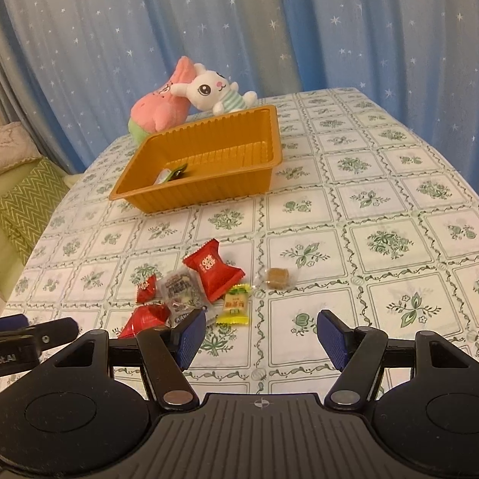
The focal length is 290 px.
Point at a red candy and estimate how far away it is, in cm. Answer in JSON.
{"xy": [218, 276], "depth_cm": 29.6}
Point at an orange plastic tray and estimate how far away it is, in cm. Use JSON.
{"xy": [231, 154], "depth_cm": 51.3}
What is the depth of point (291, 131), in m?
0.54
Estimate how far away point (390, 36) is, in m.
0.62
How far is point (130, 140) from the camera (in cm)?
76.5
